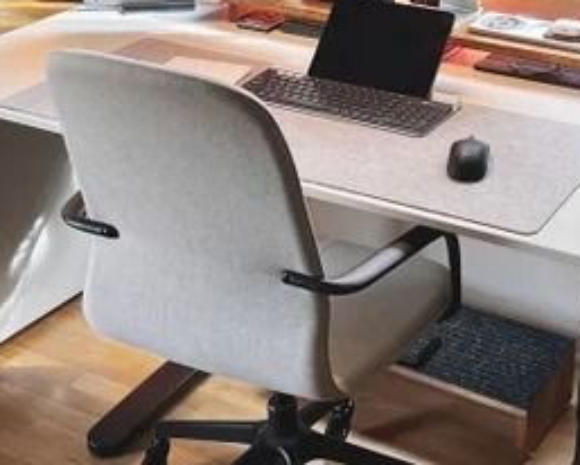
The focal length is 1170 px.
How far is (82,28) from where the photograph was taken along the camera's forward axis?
247cm

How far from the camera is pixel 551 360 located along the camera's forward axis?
2.48m

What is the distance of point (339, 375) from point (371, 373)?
0.06 m

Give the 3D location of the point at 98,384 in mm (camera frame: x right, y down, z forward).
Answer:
(-411, 324, 2636)

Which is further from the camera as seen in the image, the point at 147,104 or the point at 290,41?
the point at 290,41

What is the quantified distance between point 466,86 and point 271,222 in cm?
69

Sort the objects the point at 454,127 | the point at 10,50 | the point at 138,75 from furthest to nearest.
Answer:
the point at 10,50 > the point at 454,127 > the point at 138,75

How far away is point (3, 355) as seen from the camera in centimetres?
273

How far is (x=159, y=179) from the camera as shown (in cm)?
167

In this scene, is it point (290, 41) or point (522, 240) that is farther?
point (290, 41)

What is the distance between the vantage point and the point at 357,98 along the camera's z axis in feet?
6.82

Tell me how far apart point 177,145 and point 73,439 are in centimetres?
106

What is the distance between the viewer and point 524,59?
87.5 inches

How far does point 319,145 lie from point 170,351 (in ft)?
1.31

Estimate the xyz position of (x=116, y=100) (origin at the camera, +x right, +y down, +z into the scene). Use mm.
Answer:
(-235, -181, 1611)

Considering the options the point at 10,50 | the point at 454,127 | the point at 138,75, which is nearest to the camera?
the point at 138,75

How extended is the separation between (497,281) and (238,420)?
2.32ft

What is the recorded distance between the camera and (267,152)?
1.55 m

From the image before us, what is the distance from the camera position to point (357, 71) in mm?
2134

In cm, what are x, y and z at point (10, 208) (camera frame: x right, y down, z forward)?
(-60, -6, 262)

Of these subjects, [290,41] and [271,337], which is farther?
[290,41]

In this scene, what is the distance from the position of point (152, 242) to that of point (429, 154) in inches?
18.2

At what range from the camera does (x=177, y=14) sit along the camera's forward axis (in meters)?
2.54
